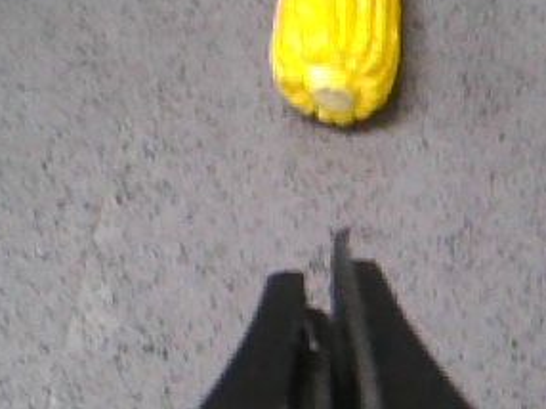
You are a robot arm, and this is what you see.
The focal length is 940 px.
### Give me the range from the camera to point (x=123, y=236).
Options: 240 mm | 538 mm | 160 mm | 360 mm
360 mm

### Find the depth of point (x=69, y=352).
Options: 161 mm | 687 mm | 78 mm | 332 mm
332 mm

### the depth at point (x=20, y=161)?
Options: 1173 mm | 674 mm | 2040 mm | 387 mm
387 mm

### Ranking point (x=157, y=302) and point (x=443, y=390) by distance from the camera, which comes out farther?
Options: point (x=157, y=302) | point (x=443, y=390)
point (x=157, y=302)

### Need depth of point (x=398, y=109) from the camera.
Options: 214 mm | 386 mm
386 mm

